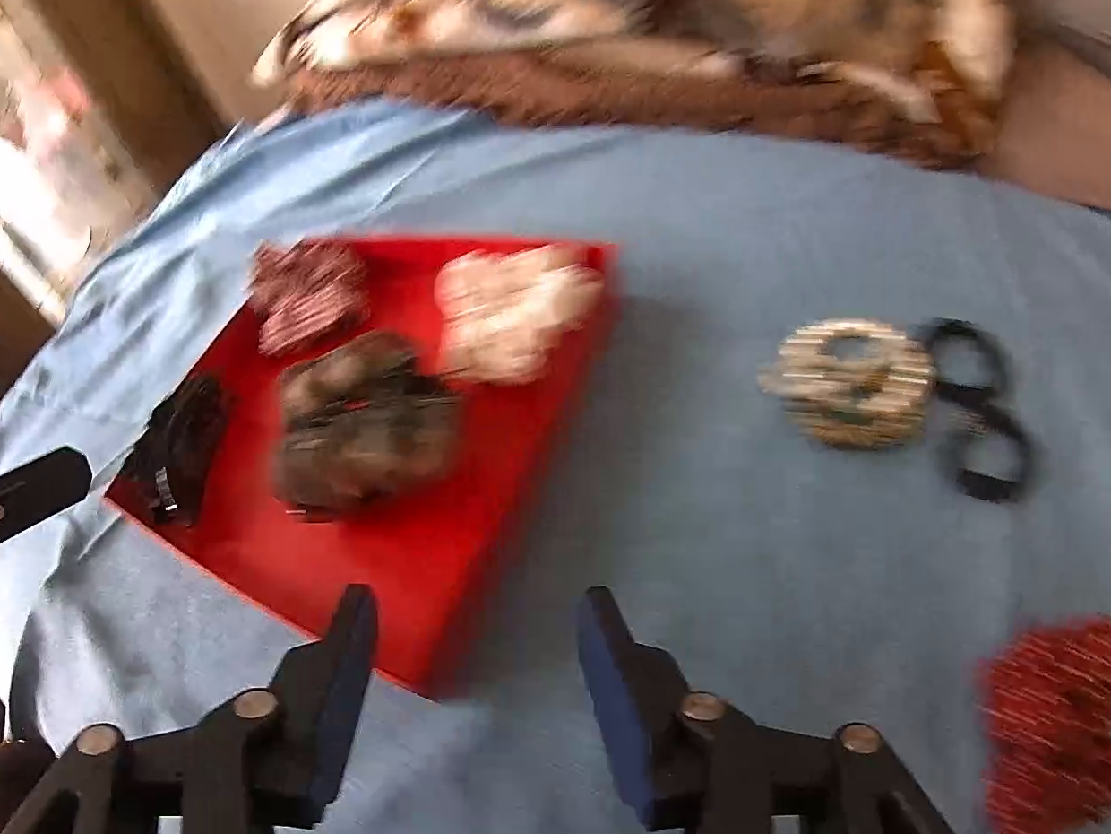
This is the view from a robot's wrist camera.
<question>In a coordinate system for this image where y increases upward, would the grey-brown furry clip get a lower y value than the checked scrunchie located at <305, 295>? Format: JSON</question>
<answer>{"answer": "yes"}</answer>
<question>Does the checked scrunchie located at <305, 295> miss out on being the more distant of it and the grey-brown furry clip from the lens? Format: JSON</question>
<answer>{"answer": "no"}</answer>
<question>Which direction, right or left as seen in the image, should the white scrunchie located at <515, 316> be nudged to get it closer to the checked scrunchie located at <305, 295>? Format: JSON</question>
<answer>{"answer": "left"}</answer>
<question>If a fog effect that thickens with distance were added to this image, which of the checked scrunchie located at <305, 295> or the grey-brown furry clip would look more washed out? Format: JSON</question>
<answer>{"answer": "the checked scrunchie"}</answer>
